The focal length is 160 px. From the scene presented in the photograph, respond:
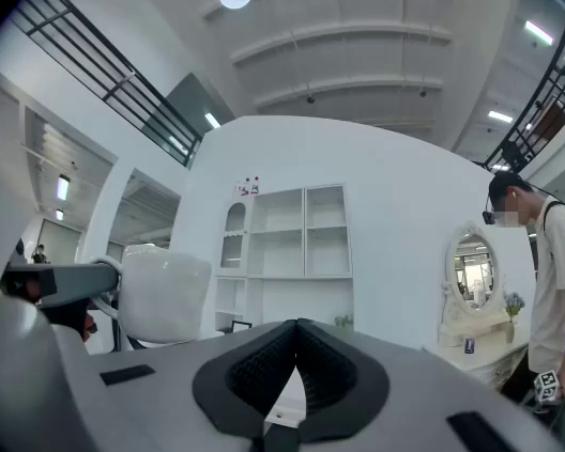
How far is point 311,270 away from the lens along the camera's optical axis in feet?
3.62

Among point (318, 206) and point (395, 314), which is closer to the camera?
point (395, 314)

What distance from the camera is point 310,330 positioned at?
85 millimetres

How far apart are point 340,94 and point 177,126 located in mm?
4546

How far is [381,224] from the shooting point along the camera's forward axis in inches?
43.83

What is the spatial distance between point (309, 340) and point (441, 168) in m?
1.91

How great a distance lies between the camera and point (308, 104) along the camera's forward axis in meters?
4.41

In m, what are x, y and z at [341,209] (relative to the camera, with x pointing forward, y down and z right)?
(1.267, -0.136, 0.483)

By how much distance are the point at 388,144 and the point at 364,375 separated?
1.92 m

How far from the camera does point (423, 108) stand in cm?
364.0

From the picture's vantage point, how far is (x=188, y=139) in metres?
2.54

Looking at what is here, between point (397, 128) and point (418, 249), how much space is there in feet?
17.37

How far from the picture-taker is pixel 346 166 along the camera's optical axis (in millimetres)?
1418

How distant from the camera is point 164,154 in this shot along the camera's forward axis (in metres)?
1.88

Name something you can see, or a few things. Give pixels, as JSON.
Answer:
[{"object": "shelf", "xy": [300, 245]}]

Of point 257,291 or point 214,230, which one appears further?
point 214,230

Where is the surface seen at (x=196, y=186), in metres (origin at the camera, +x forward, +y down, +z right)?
(2.087, -0.547, -1.176)

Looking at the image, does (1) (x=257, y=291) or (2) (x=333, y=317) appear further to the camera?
(1) (x=257, y=291)
